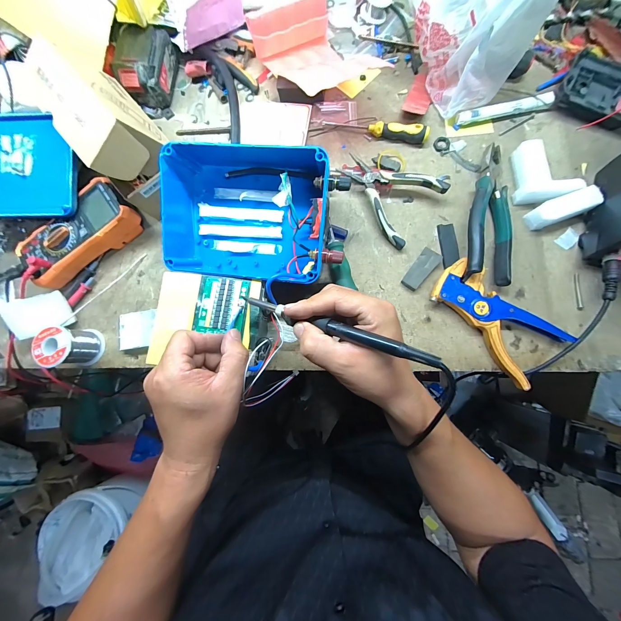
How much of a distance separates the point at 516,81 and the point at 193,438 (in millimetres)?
651

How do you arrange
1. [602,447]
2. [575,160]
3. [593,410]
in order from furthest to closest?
[593,410]
[602,447]
[575,160]

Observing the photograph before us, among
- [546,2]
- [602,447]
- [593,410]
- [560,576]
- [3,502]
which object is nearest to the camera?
[560,576]

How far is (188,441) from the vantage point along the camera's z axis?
9.56 inches

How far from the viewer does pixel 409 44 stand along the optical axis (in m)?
0.419

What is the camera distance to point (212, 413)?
0.247 m

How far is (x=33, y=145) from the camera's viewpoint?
38.3cm

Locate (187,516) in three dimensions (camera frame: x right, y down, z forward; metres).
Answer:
(-0.113, 0.189, 0.242)

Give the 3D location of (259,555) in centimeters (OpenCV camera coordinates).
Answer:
(-5.4, 25.9, 27.9)

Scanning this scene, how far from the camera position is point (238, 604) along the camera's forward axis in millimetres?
232

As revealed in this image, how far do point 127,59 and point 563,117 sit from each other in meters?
0.654

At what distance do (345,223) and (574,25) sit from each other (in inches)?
18.33

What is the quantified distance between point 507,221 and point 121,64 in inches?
24.01

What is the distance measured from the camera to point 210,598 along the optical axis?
0.793 feet

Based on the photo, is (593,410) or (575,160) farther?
(593,410)

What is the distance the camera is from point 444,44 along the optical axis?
0.343 m

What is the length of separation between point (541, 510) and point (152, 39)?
57.86 inches

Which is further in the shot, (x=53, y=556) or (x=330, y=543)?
(x=53, y=556)

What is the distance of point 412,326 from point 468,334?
0.071 m

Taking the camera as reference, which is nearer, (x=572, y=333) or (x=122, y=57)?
(x=572, y=333)

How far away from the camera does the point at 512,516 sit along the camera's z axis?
0.913 feet

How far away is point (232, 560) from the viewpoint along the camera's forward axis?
277 millimetres

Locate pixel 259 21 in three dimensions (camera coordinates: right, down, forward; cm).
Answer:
(-7.6, -42.6, 39.0)
